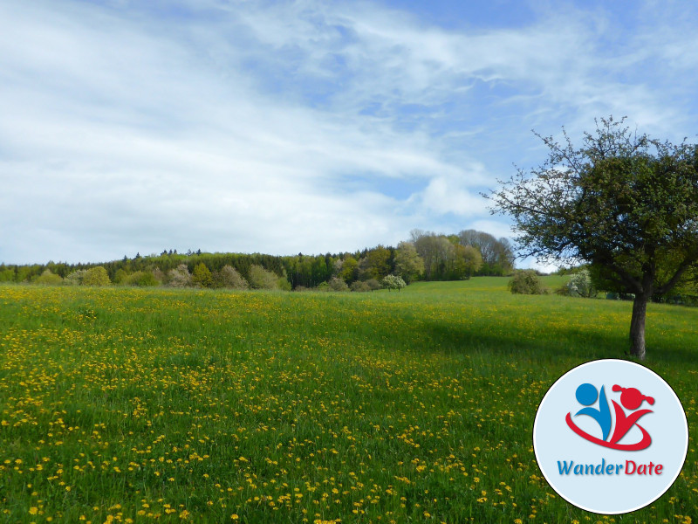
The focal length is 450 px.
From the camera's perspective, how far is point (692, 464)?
308 inches

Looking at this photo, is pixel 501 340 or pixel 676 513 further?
pixel 501 340

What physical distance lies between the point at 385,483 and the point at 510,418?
4440 millimetres

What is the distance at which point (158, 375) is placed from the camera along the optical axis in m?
11.9

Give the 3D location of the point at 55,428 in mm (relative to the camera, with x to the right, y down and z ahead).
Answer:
(-5390, 3051, 8281)

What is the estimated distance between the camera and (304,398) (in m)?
10.8

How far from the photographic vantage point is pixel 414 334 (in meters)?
20.5

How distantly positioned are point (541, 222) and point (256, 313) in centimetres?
1354

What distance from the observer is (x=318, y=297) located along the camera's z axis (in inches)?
1262

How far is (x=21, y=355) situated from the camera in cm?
1265

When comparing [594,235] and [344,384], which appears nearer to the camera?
[344,384]

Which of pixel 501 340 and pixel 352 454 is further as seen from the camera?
pixel 501 340

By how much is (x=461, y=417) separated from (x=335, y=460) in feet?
11.8

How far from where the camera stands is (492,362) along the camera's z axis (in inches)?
620

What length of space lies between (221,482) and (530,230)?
15.9 metres

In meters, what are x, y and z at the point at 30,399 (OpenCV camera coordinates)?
(-6.39, 2.76, 9.07)

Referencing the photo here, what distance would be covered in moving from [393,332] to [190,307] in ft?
32.6

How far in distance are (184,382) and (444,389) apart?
265 inches

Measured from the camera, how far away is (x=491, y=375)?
1377 centimetres

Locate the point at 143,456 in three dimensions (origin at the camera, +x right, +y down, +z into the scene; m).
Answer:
(-3.30, 3.11, 7.23)

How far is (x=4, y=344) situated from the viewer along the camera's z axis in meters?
13.7

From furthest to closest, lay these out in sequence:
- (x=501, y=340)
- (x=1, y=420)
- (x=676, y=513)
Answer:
1. (x=501, y=340)
2. (x=1, y=420)
3. (x=676, y=513)

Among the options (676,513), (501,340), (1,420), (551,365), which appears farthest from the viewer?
(501,340)
